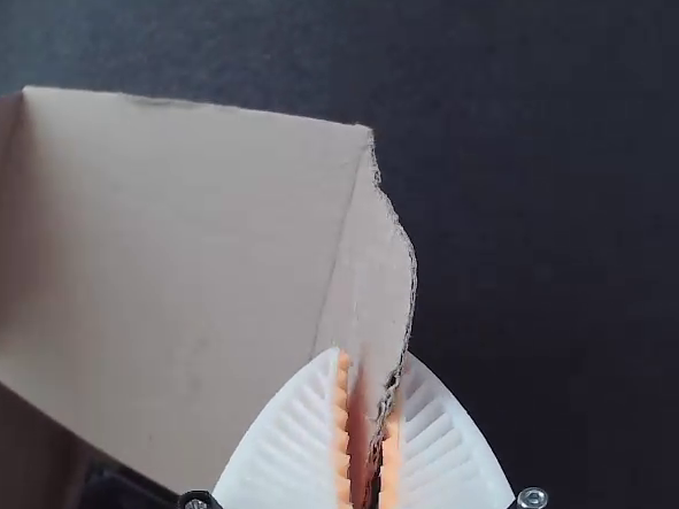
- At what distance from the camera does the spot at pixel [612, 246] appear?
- 257 mm
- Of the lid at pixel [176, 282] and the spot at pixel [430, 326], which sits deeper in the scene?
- The spot at pixel [430, 326]
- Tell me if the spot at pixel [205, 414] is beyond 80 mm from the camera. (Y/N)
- Y
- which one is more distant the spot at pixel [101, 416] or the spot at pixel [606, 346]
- The spot at pixel [606, 346]
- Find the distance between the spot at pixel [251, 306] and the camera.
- 186 mm
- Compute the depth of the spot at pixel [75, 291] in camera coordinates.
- 214 mm
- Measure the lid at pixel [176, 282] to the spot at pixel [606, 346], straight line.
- 174 mm
